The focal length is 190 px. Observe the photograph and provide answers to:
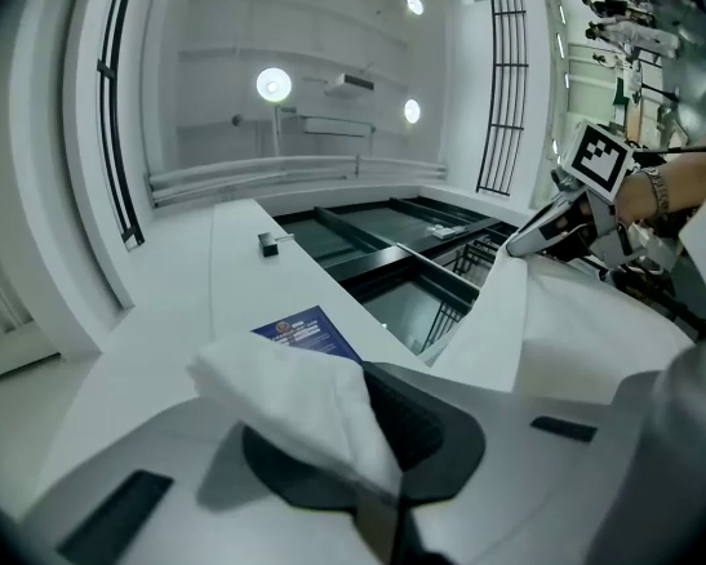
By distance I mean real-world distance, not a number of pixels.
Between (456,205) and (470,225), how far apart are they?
149.7cm

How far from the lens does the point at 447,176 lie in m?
4.408

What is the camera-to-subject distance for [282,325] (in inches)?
24.89

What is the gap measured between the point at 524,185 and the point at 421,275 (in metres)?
3.910

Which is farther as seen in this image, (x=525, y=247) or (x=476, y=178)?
(x=476, y=178)

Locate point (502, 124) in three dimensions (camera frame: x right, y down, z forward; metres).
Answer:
(3.235, -3.330, 2.778)

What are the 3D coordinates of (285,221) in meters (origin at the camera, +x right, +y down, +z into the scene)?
(-1.038, -0.937, 2.827)

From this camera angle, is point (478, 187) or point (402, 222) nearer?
point (402, 222)

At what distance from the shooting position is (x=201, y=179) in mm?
2081

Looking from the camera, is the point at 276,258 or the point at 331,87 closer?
the point at 276,258

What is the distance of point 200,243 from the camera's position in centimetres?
117.7

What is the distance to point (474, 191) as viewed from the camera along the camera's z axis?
13.109ft

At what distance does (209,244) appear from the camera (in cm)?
115.3

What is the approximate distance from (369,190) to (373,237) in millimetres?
2015

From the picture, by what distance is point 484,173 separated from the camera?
3.667 meters

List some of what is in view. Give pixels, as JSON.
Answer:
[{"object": "cloth", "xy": [293, 394]}]

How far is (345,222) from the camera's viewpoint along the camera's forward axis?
236.8 cm

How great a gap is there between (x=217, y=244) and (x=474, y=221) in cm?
372.7
